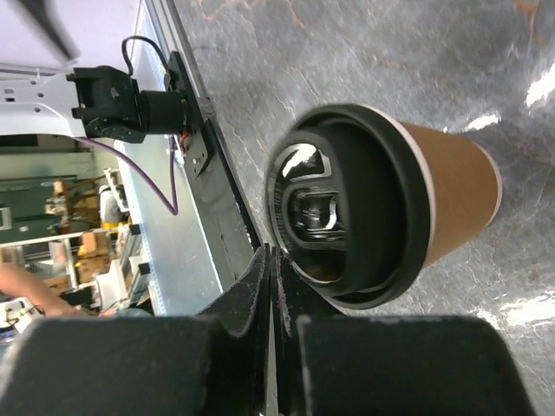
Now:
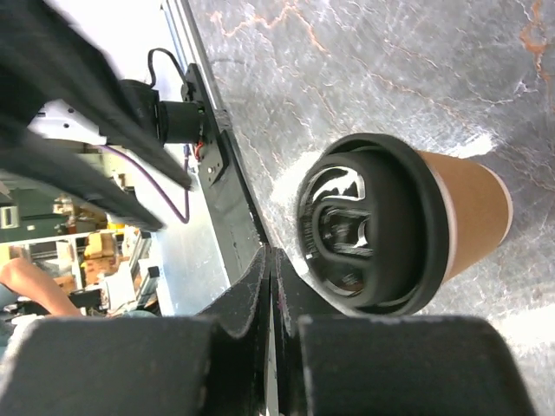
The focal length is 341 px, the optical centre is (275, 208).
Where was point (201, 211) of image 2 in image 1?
[188, 205]
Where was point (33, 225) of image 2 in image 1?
[26, 226]
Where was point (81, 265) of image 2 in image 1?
[76, 265]
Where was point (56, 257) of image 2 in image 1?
[50, 258]
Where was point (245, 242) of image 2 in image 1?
[233, 234]
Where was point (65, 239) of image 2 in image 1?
[58, 239]
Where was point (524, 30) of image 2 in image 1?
out of view
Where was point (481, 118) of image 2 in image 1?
[471, 89]
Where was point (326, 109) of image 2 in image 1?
[309, 90]
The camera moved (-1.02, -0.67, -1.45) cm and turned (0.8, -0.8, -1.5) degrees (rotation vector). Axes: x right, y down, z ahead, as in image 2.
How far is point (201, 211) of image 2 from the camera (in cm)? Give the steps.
In image 1: (188, 205)
Lens distortion: small
Corrected for the turn = (188, 205) rotated by (-0.8, 0.8, 1.5) degrees = (193, 208)
Shift in x = 193 - 201 = -8 px, too small to triangulate
Depth by eye ≈ 58.1 cm
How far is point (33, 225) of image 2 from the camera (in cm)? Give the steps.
In image 1: (26, 226)
Lens distortion: small
Corrected for the turn = (26, 226) rotated by (-0.8, 0.8, 1.5) degrees = (33, 224)
Shift in y = 224 - 225 = -1 px, too small to triangulate
Depth by eye ≈ 324.6 cm
